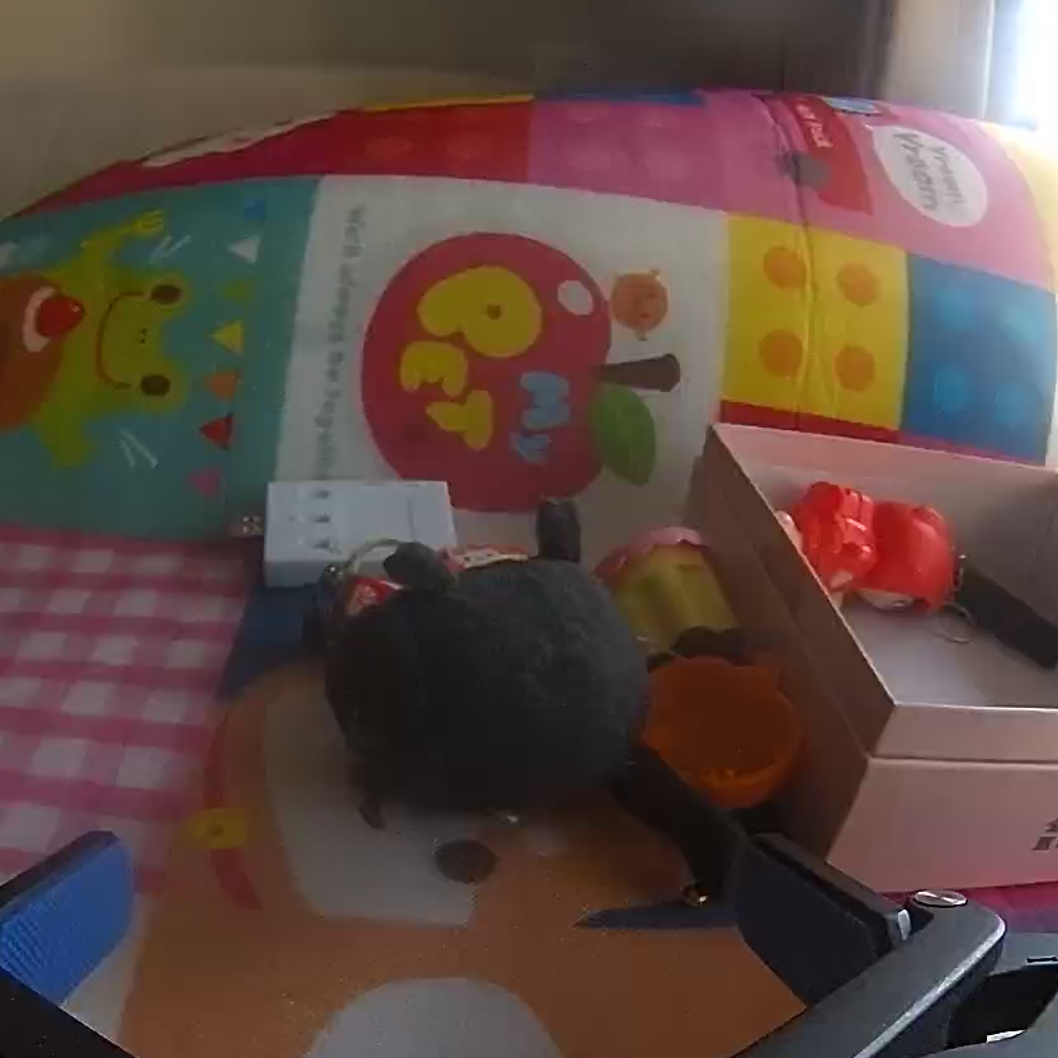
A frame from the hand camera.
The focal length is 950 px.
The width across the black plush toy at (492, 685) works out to 8.5 cm.
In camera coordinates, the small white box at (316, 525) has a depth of 38.0 cm.
